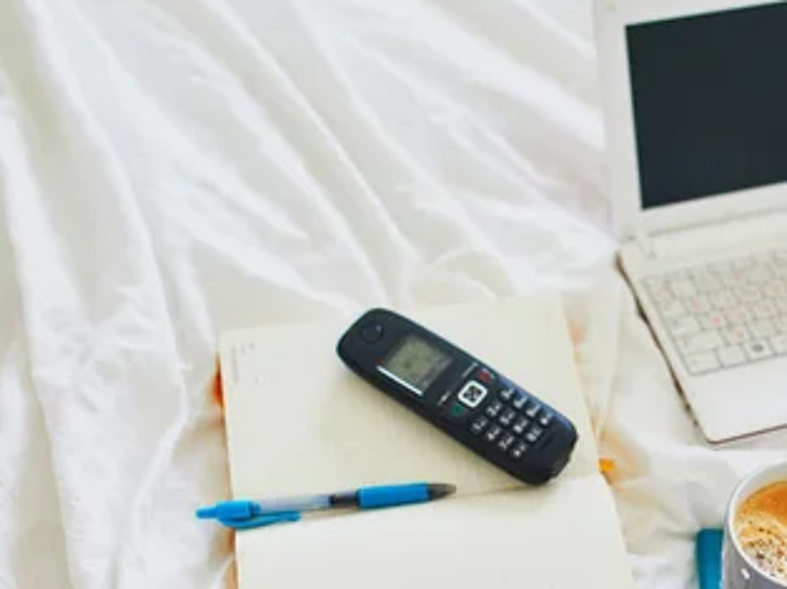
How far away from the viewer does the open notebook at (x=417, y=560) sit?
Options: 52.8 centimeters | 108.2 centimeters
108.2 centimeters
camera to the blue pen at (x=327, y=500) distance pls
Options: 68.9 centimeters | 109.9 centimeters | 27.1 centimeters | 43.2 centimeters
109.9 centimeters
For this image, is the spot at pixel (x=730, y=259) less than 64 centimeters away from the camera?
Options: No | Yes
No
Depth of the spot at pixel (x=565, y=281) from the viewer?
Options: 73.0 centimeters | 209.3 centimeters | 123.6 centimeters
123.6 centimeters
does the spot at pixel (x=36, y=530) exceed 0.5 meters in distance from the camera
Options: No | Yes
Yes
